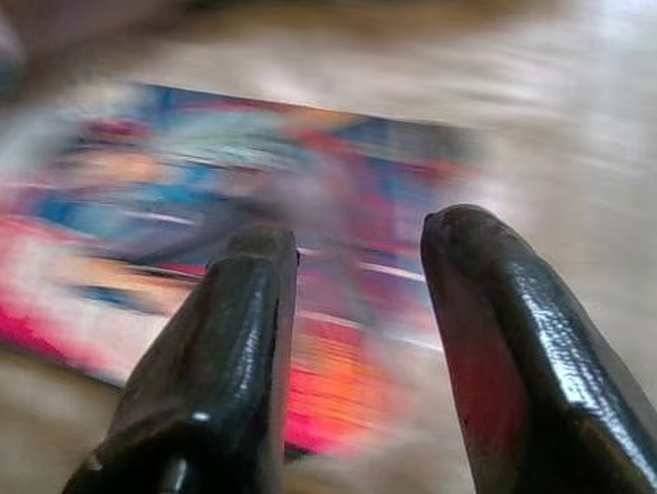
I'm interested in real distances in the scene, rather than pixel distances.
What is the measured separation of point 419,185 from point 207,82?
158 mm

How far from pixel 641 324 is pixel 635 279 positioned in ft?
0.063

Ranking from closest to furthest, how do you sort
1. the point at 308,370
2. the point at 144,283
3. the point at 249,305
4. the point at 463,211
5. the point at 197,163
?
the point at 249,305 → the point at 463,211 → the point at 308,370 → the point at 144,283 → the point at 197,163

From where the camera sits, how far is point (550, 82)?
27.3 centimetres

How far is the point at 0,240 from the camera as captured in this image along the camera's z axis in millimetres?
245

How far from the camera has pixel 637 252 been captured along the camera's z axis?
0.202 meters

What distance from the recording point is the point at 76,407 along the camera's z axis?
0.197m

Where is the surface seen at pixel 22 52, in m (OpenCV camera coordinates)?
(-0.175, -0.111, 0.327)

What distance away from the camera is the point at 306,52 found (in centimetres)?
32.4

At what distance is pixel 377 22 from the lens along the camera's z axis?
333 millimetres

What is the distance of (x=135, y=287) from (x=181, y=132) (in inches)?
3.53

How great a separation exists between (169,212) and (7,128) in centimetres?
14.5

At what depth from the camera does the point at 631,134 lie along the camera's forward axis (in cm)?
24.1

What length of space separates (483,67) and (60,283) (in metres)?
0.228

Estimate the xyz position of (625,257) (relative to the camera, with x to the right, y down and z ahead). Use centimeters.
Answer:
(11.2, 0.4, 20.2)

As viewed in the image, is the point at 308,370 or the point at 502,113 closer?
the point at 308,370

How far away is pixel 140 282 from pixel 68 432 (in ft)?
0.188

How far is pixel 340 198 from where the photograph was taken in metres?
0.228

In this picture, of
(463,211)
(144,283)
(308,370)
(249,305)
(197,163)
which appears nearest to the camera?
(249,305)

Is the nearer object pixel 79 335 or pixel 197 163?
pixel 79 335

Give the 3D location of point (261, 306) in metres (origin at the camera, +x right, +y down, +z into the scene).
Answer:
(-0.008, 0.007, 0.068)

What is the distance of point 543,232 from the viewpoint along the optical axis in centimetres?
21.3

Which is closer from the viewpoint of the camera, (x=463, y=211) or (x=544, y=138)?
(x=463, y=211)
